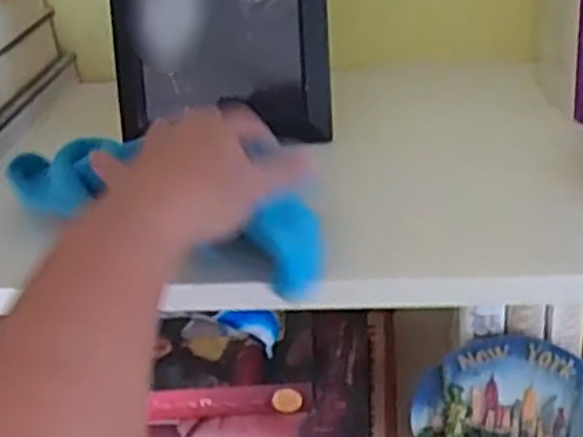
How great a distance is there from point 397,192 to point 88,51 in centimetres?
31.4

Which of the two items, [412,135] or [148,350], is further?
[412,135]

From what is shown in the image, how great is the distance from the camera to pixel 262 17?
530 millimetres

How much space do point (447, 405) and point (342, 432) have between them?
0.263 ft

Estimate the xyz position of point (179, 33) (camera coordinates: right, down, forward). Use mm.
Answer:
(-78, -130, 540)

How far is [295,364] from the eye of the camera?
24.12 inches

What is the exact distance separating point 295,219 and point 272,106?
0.153 meters

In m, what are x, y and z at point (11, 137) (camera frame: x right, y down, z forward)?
(-0.211, -0.061, 0.583)

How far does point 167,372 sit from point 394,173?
0.765ft

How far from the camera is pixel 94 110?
712 millimetres

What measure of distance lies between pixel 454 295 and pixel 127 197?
17.2cm

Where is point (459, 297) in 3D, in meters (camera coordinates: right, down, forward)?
(0.086, 0.040, 0.403)

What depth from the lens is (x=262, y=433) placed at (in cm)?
59.5

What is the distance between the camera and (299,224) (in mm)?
410

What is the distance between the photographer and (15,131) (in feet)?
1.930

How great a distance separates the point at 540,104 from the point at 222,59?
24.0 cm

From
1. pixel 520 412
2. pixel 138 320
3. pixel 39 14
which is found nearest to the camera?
pixel 138 320

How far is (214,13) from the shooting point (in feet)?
1.756

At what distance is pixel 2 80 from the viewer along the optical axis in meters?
0.587

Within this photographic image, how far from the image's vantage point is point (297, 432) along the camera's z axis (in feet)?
1.929

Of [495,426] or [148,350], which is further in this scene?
[495,426]

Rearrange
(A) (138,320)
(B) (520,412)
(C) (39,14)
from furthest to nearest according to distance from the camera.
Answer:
(C) (39,14) > (B) (520,412) > (A) (138,320)
